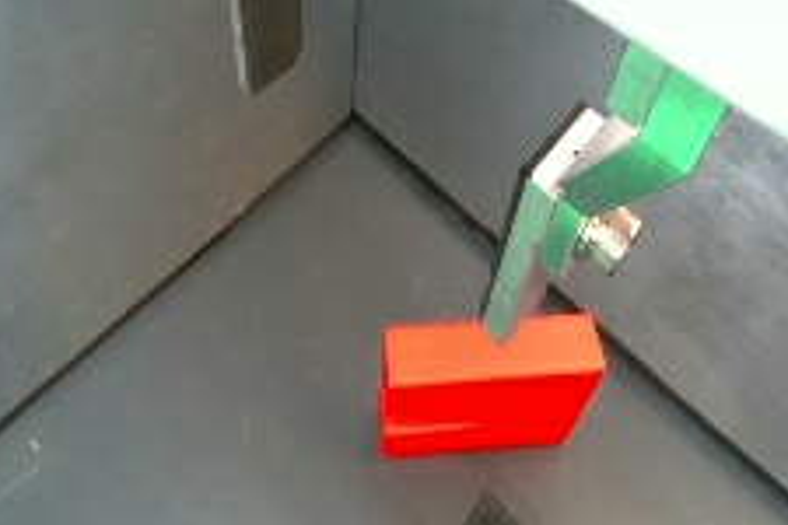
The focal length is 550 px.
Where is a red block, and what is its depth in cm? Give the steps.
Position in the image: (446, 386)
Opposite edges: (381, 393), (601, 377)
Span in pixels = √((601 − 381)² + (393 − 377)²) = 221 px
Actual span ≈ 10.2 cm
Depth = focal length × actual span / span in pixels = 550 × 10.2 / 221 = 25.4 cm
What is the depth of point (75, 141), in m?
0.311
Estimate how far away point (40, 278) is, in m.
0.305
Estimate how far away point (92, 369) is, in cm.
32.2
